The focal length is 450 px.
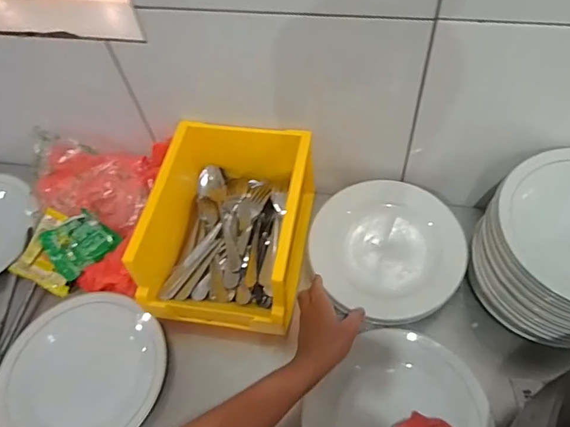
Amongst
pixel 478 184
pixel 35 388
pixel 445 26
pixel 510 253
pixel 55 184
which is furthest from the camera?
pixel 55 184

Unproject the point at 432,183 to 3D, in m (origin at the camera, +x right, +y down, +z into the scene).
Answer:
(0.232, -0.046, 0.704)

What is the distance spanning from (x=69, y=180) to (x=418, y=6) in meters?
0.59

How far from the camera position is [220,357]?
0.65 metres

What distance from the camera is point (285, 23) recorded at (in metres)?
0.53

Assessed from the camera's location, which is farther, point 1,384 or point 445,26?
point 1,384

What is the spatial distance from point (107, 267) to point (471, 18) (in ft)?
1.90

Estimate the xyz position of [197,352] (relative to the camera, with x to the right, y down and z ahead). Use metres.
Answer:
(-0.123, 0.198, 0.645)

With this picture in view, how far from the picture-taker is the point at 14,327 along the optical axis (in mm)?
687

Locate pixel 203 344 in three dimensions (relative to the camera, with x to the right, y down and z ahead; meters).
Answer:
(-0.115, 0.186, 0.647)

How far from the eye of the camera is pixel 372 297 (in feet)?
2.13

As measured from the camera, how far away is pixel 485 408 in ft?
1.76

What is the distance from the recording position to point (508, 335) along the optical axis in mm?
617

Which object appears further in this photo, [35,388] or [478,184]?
[478,184]

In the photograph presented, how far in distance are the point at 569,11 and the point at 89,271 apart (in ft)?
2.32

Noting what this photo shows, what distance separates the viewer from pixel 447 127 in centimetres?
61.3

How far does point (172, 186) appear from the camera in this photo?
650mm

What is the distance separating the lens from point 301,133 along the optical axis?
0.65 m

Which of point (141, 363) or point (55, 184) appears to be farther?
point (55, 184)

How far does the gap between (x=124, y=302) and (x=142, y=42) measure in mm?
358

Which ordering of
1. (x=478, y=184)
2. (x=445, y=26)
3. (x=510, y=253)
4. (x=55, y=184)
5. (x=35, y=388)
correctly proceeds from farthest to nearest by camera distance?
1. (x=55, y=184)
2. (x=478, y=184)
3. (x=35, y=388)
4. (x=510, y=253)
5. (x=445, y=26)

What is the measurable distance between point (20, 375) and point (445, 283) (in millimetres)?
598

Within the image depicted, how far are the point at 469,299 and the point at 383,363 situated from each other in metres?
0.16
